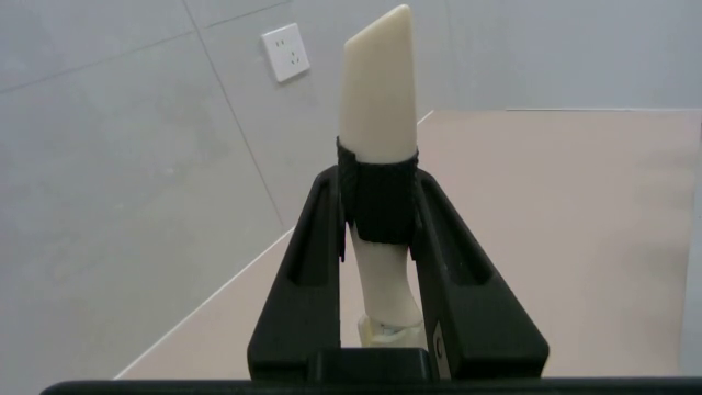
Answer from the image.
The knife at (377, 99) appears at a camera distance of 0.092m.
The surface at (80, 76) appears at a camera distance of 0.464m.
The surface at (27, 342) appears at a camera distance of 0.452m.
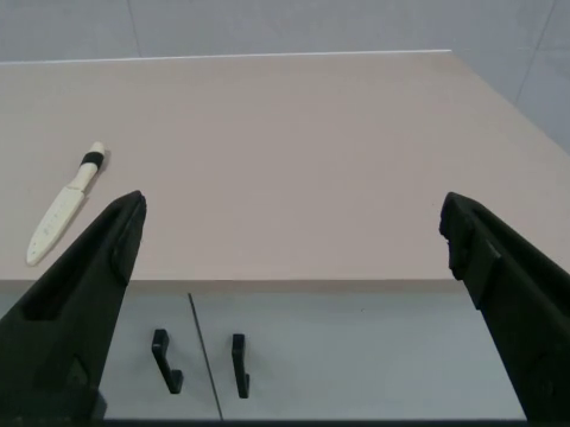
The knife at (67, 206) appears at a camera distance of 0.385m.
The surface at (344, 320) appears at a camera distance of 0.370m.
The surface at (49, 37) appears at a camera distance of 0.754m.
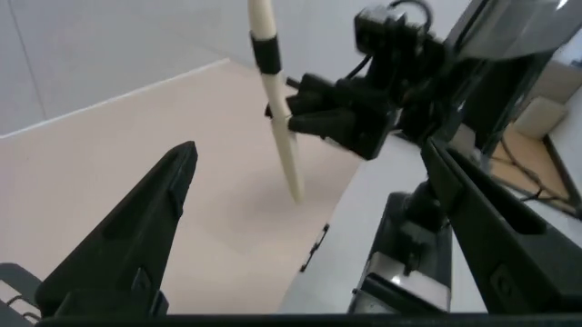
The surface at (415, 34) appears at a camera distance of 0.269m.
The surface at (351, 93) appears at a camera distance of 0.287m.
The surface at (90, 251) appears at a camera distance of 0.076m.
